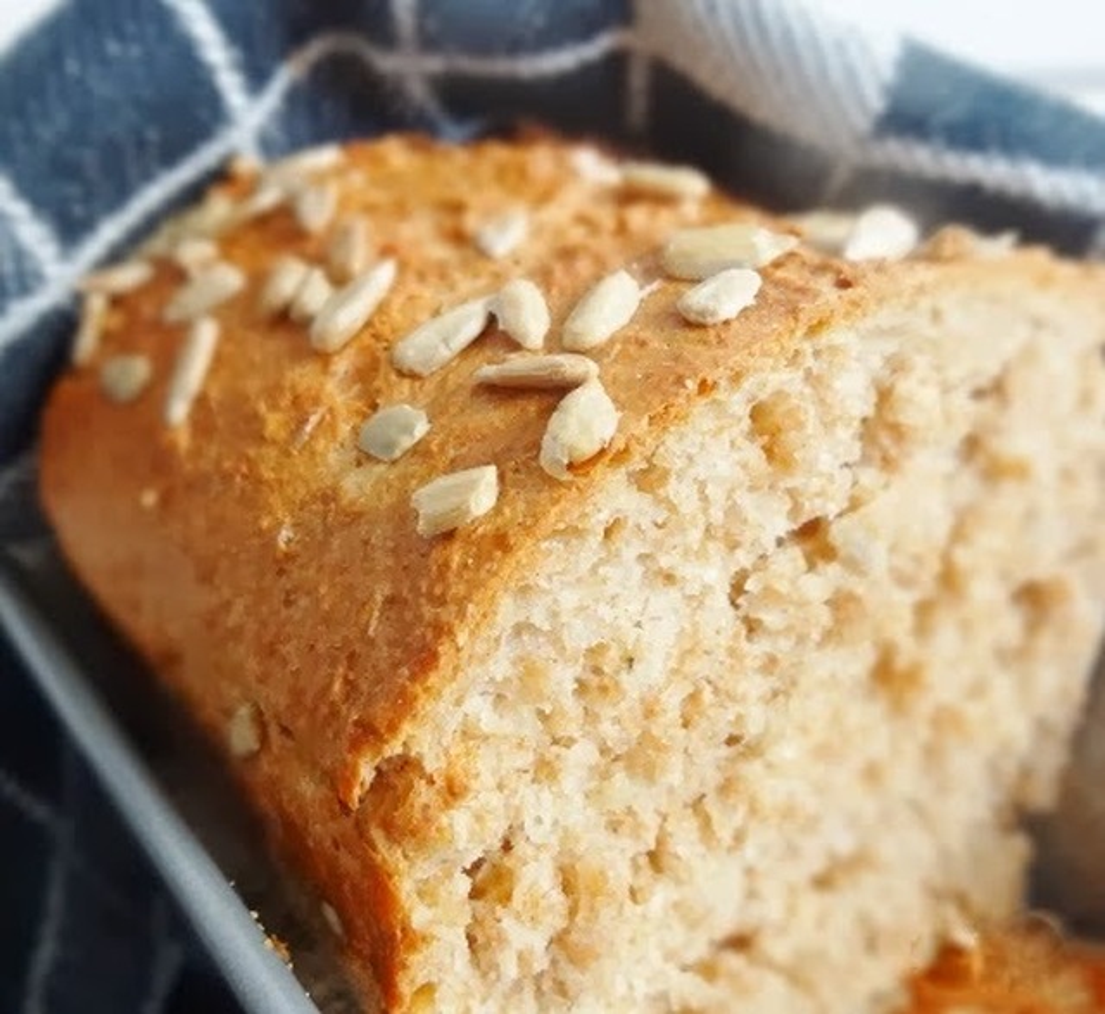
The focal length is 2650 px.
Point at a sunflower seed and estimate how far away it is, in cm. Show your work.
Location: (722, 249)
Edge pixels: (660, 258), (796, 240)
Size in pixels = sqrt((796 - 660)**2 + (258 - 240)**2) = 137 px
Real size ~ 1.1 cm
Depth = focal length * real size / size in pixels = 2650 * 1.1 / 137 = 21.3 cm
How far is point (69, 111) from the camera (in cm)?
25.6
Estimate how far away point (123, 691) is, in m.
0.248
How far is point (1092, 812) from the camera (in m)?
0.255
